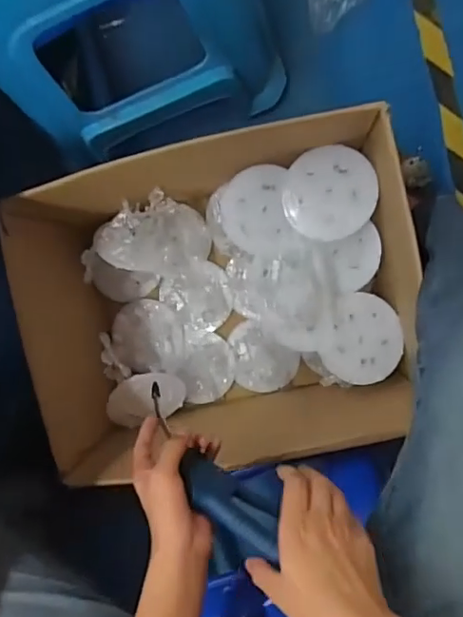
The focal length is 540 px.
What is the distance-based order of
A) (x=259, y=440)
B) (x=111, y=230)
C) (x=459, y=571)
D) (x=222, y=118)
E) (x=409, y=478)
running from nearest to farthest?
(x=459, y=571), (x=409, y=478), (x=259, y=440), (x=111, y=230), (x=222, y=118)

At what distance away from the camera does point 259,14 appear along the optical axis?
79.9 cm

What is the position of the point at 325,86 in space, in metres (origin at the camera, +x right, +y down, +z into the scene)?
(0.172, -0.407, 0.992)

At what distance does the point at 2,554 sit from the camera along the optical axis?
0.54 metres

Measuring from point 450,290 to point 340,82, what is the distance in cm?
57.6

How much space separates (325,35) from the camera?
958 millimetres

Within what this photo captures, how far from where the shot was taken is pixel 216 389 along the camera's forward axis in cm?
96.8

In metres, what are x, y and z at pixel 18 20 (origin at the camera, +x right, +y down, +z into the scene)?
(-0.217, -0.294, 0.543)

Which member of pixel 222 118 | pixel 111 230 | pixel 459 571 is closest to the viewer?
pixel 459 571

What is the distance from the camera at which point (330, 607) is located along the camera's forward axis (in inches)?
14.23

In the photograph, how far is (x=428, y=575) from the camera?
0.45 meters

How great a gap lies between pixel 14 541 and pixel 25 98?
1.695ft

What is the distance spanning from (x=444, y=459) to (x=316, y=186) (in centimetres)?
42.3

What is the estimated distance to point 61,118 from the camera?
2.397 feet

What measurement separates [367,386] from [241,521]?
410 mm

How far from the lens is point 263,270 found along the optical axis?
81.1 centimetres

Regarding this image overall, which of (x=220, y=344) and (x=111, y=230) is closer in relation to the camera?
(x=111, y=230)

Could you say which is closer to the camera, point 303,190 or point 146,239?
point 303,190

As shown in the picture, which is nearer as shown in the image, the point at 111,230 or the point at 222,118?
the point at 111,230

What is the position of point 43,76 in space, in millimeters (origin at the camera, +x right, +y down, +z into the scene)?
(-223, -275, 632)

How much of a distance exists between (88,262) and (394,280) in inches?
18.78

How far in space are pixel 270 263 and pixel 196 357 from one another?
0.24 m

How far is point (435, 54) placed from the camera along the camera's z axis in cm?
96.0
